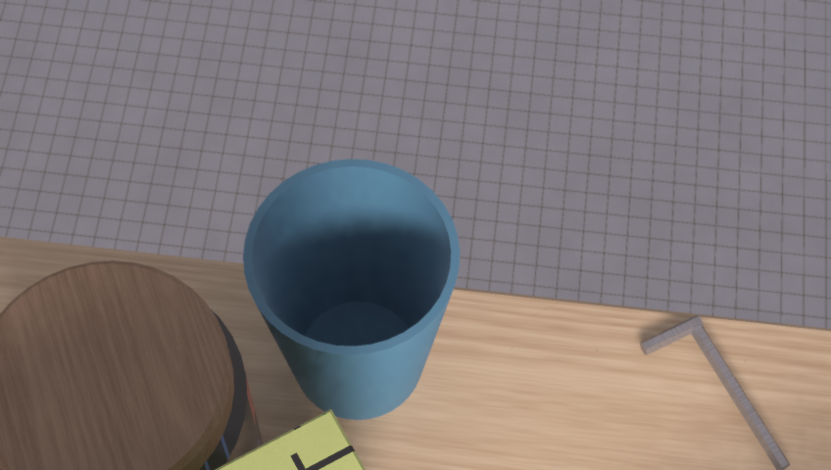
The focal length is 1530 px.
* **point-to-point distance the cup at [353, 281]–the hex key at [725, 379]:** 0.148 m
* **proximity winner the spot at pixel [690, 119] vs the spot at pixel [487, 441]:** The spot at pixel [487, 441]
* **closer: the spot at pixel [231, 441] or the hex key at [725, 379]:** The spot at pixel [231, 441]
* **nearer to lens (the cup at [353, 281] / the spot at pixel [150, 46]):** The cup at [353, 281]
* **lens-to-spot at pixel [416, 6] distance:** 1.666 m
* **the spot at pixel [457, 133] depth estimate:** 1.597 m
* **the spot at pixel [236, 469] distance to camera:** 0.392 m
